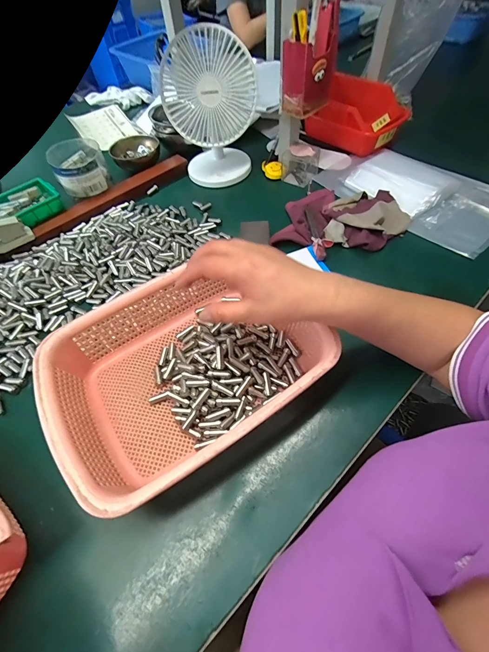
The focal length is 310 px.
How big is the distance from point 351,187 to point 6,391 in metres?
0.646

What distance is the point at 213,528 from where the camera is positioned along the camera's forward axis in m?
0.299

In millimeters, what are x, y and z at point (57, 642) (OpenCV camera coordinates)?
(-164, 278, 269)

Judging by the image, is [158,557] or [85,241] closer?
[158,557]

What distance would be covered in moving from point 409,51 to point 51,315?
921 mm

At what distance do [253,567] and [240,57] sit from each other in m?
0.691

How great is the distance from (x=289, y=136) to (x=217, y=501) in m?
0.616

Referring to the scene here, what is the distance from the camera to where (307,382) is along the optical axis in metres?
0.301

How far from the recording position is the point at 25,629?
0.871ft

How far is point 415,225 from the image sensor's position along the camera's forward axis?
0.507m

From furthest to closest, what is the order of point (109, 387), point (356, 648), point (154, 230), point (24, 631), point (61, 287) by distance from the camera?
point (154, 230) → point (61, 287) → point (109, 387) → point (24, 631) → point (356, 648)

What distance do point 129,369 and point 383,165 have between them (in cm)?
56.5

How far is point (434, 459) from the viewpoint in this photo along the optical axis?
0.261 meters

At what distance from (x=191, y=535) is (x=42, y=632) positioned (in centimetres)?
14.6

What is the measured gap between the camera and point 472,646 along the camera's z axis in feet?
0.491

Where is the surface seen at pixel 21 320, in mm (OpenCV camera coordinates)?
(-327, -9, 450)

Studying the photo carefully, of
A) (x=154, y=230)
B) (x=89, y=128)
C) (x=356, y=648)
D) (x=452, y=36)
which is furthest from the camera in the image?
(x=452, y=36)

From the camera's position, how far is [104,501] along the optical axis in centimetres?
25.2

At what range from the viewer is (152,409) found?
365 millimetres

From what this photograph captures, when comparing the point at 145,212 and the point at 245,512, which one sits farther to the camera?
the point at 145,212

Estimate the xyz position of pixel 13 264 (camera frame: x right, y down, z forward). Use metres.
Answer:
(-0.385, -0.102, 0.512)

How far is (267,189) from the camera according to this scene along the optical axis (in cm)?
61.0
